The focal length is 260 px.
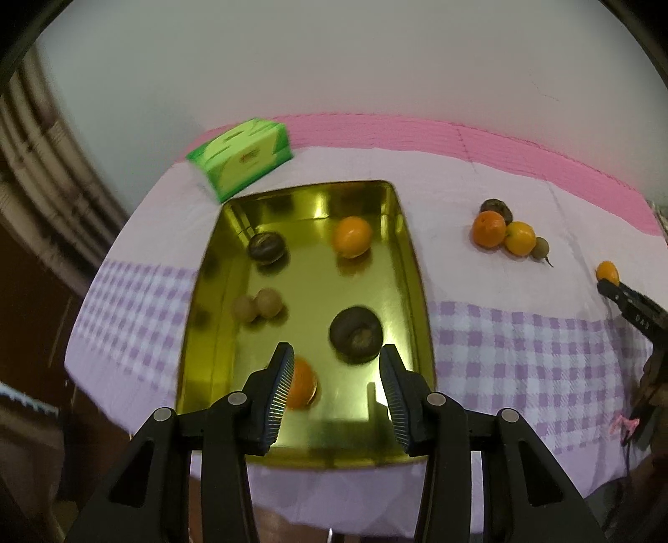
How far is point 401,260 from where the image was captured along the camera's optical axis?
0.768 ft

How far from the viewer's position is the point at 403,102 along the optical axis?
0.389 meters

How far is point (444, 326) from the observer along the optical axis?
0.663ft

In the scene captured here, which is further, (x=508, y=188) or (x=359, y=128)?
(x=359, y=128)

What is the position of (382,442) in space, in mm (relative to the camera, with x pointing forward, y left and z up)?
(163, -35, -116)

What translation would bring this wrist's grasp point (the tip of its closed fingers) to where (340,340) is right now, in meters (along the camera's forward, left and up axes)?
(0.051, -0.004, -0.005)

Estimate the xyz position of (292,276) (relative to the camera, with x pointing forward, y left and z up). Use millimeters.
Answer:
(243, 40, 8)

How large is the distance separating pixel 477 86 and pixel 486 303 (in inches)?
16.29

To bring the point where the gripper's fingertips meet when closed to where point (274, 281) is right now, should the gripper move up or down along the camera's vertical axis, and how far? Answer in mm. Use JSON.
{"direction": "up", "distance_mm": 38}

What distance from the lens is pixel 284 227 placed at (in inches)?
10.83

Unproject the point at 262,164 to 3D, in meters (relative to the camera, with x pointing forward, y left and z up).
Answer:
(0.325, 0.102, 0.169)

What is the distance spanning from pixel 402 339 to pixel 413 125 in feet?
1.293

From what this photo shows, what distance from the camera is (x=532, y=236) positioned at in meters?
0.208

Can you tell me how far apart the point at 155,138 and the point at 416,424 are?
2.756 ft

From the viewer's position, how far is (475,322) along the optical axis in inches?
7.88

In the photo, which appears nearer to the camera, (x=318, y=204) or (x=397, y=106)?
(x=318, y=204)

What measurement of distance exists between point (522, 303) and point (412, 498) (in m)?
0.201

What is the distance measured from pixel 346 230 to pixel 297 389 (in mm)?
138

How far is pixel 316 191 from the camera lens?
0.796 feet

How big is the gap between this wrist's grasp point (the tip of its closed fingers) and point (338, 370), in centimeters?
7.2

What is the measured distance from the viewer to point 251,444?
0.063m

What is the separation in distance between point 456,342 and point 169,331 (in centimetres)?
27.5

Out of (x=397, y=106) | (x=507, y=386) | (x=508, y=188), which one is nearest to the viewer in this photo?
(x=507, y=386)

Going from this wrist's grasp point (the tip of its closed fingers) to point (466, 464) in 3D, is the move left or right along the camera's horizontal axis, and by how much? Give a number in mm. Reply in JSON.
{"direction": "right", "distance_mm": 33}

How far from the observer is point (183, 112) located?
0.449 meters

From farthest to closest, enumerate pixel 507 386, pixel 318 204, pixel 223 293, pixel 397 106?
pixel 397 106 → pixel 318 204 → pixel 223 293 → pixel 507 386

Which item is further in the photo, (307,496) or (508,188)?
(508,188)
